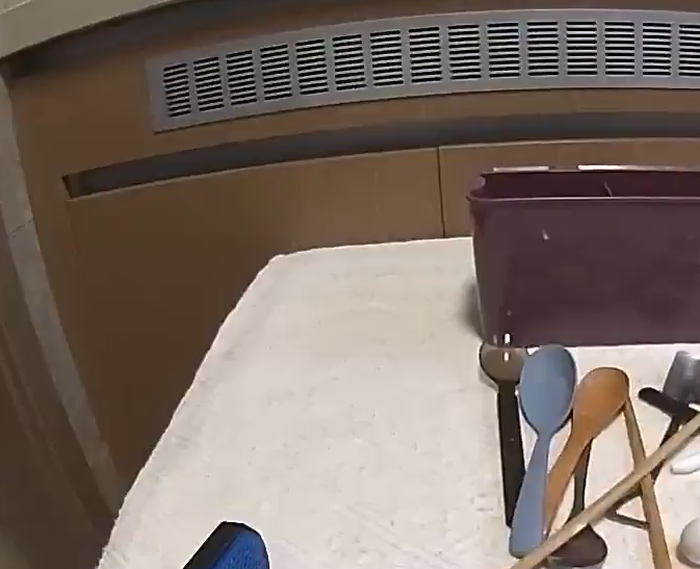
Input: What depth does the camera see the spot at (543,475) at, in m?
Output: Looks like 0.287 meters.
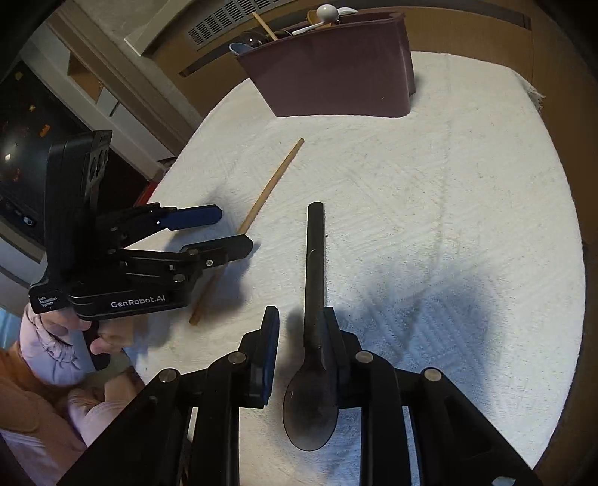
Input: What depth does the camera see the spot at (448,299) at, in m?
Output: Looks like 0.109 meters.
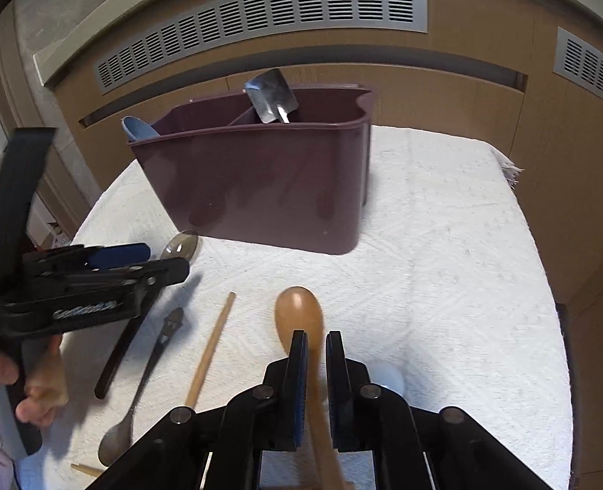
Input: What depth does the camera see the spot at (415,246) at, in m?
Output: Looks like 0.200 meters.
